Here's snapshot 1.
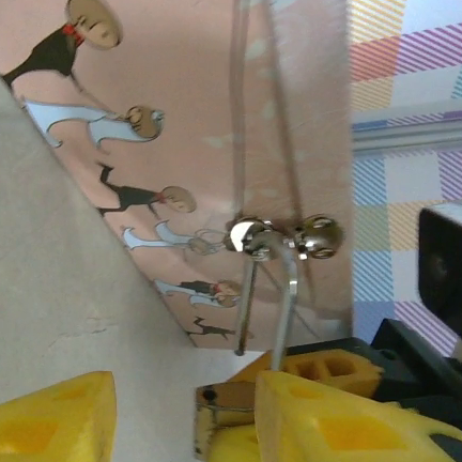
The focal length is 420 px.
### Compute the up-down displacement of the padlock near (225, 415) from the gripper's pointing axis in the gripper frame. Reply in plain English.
Roughly 39 mm down.

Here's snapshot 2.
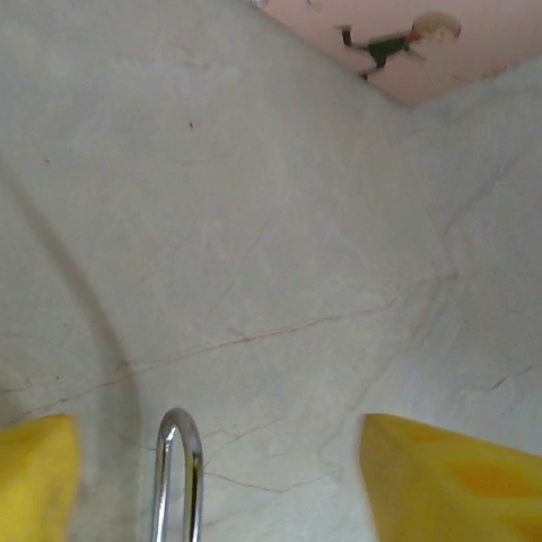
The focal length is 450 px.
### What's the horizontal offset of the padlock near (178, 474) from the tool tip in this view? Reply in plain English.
10 mm left, more or less.

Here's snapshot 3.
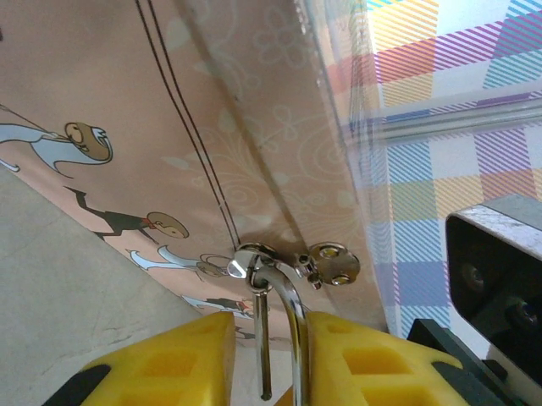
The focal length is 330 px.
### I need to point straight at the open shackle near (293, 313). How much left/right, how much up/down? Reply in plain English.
6 mm right and 10 mm up should do it.

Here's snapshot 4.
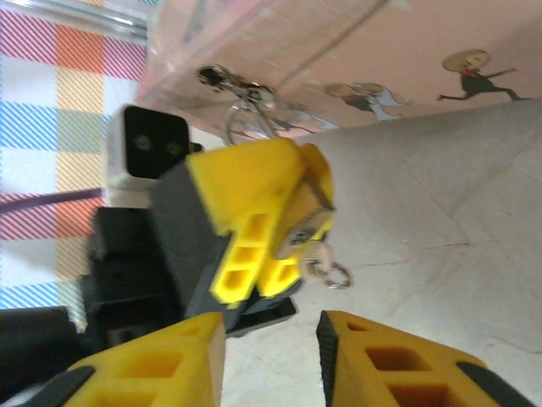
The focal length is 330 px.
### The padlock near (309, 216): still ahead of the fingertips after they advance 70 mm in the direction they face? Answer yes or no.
No.

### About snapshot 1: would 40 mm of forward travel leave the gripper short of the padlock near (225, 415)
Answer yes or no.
No.

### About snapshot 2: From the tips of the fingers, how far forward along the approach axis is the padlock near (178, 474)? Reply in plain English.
Something like 18 mm.

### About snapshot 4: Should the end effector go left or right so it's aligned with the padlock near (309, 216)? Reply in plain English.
Pretty sure it's right.

